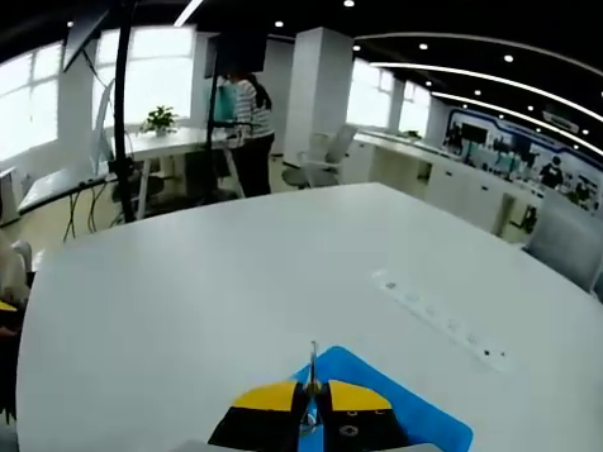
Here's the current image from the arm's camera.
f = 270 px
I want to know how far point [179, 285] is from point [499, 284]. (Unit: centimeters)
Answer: 62.9 cm or so.
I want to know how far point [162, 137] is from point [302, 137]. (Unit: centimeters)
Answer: 212.8 cm or so.
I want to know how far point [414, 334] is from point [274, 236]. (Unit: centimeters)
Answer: 34.0 cm or so.
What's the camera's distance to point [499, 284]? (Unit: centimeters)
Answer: It's roughly 45.8 cm from the lens.
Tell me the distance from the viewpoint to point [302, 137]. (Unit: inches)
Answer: Depth: 149.9 in.
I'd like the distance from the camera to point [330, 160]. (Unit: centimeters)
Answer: Roughly 225.7 cm from the viewpoint.
